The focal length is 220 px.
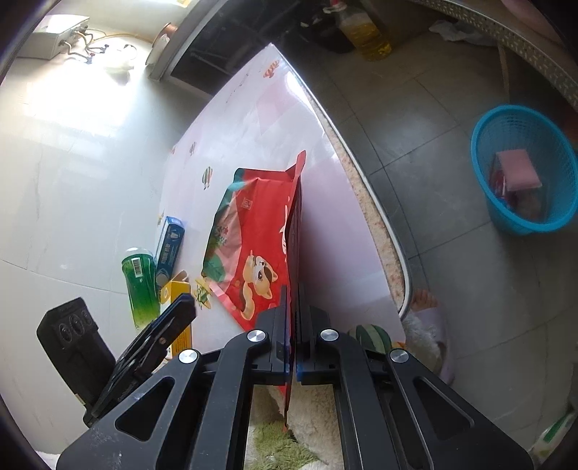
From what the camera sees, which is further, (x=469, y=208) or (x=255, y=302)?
(x=469, y=208)

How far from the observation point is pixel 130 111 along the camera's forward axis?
0.634 meters

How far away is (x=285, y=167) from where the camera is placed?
193mm

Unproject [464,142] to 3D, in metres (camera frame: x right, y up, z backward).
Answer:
(0.479, 0.270, -0.446)

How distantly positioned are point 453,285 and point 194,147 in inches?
28.15

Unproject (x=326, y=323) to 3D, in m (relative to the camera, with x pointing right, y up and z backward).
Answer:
(0.013, -0.036, -0.087)

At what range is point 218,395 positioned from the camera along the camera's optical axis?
0.047m

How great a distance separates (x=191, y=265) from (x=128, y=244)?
0.403 metres

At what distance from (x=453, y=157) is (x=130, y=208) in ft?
3.219

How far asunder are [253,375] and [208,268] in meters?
0.184

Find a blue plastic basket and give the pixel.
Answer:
[484,188]

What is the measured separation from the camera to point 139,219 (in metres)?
0.574

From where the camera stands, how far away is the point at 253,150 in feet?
0.808

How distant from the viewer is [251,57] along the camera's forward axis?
114.7 cm

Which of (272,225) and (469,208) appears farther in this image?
(469,208)

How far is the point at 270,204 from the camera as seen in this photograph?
0.564ft

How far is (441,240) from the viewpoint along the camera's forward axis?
1.549 ft

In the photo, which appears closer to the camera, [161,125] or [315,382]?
[315,382]
